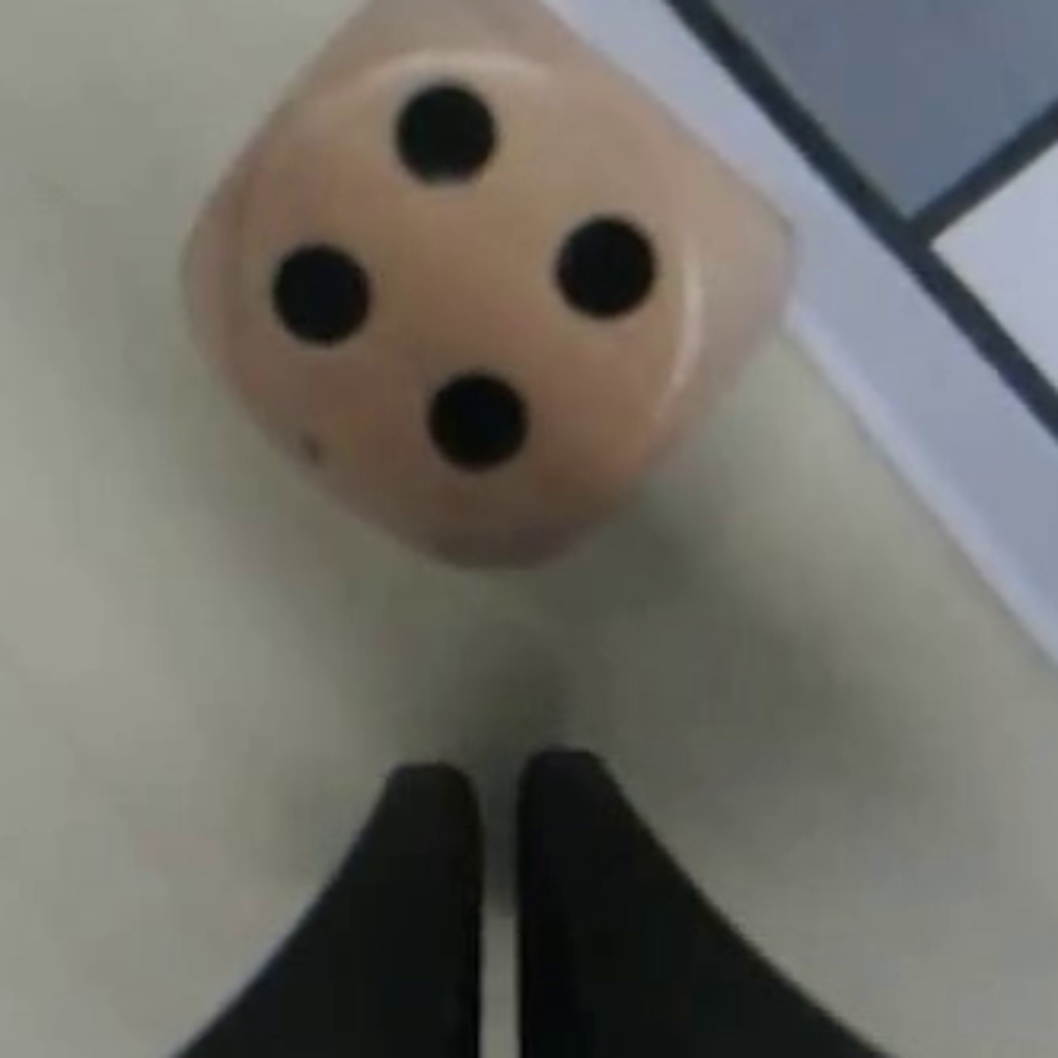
distance camera the die
I need it in centimetres. Answer: 8.9
Tell me if the die is wider than 7 cm. Answer: no
